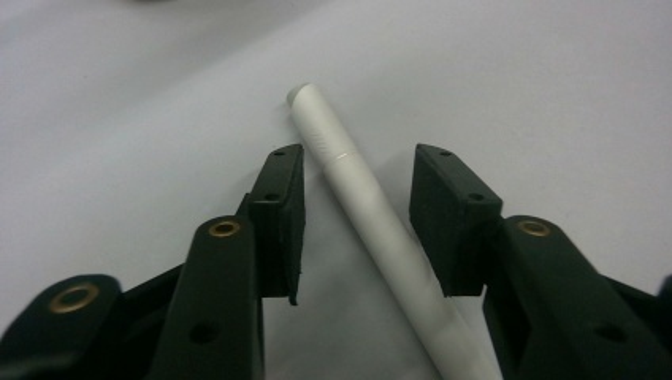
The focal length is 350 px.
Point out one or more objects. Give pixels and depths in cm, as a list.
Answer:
- white pen (373, 230): 9.7 cm

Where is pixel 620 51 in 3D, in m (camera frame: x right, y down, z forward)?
(0.106, -0.052, 0.128)

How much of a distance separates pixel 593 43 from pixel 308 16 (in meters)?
0.109

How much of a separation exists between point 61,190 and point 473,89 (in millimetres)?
144

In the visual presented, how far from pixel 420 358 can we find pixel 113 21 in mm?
162

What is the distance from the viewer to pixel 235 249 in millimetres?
64

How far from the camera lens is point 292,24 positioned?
0.132 m

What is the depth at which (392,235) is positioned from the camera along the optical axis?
96 mm

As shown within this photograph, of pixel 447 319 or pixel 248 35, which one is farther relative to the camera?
pixel 248 35

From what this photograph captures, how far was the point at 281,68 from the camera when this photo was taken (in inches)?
4.94

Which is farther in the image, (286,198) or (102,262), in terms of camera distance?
(102,262)

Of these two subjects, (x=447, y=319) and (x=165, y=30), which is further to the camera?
(x=165, y=30)

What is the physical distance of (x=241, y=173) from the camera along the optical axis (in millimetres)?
113

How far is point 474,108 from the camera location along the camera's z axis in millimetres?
120

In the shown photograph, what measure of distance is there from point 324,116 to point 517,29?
86 mm

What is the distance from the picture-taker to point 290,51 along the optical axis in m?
0.128

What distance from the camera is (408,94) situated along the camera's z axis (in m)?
0.122

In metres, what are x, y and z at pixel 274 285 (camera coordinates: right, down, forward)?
(-0.013, 0.020, 0.071)
